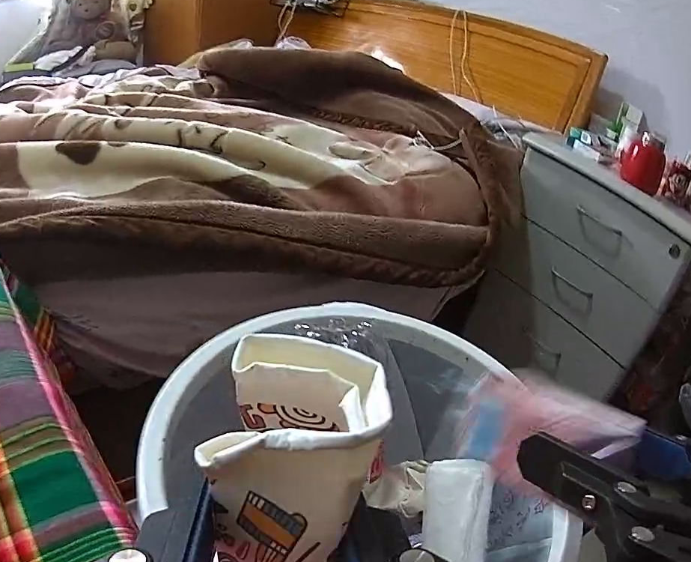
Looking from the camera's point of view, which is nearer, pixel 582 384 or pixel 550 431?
pixel 550 431

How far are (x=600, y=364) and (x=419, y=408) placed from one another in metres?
0.667

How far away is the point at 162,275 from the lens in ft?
1.542

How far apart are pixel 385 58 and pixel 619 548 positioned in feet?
5.505

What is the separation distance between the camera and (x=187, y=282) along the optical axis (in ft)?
1.609

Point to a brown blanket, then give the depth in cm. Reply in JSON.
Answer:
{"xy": [126, 160], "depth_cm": 58.2}

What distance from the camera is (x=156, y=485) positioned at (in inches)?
6.89

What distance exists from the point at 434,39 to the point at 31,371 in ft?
4.913

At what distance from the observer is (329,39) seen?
5.615 feet

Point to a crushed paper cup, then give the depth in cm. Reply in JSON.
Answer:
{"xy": [292, 482], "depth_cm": 8.1}

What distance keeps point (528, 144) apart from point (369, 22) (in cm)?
103.5

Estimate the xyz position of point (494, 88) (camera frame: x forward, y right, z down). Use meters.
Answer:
(1.225, 0.448, -0.571)

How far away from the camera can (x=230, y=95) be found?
3.498 ft

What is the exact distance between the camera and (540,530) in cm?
22.0

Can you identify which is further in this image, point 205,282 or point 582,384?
point 582,384

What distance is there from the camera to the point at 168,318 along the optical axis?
1.589ft

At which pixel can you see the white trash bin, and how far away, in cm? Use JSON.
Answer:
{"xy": [156, 430], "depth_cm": 20.1}

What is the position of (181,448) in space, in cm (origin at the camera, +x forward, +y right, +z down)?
(21.5, -8.3, 8.5)

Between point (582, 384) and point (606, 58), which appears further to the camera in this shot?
point (606, 58)

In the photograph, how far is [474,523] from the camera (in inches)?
8.51
